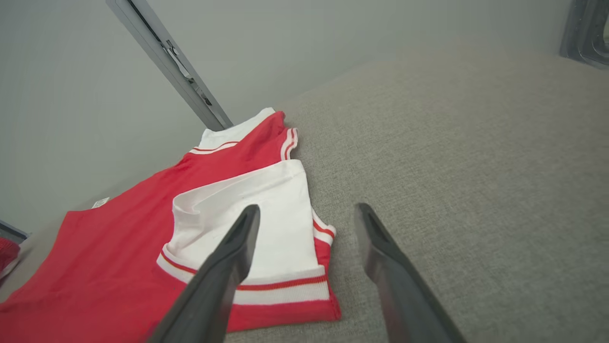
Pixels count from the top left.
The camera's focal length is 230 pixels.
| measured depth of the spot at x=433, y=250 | 138 mm |
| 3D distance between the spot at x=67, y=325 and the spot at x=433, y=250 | 317 mm |
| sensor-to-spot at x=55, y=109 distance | 593 mm |
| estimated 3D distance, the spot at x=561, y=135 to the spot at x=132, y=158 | 913 mm |
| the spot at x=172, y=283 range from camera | 190 mm |
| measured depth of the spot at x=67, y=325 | 206 mm |
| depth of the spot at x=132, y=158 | 722 mm |
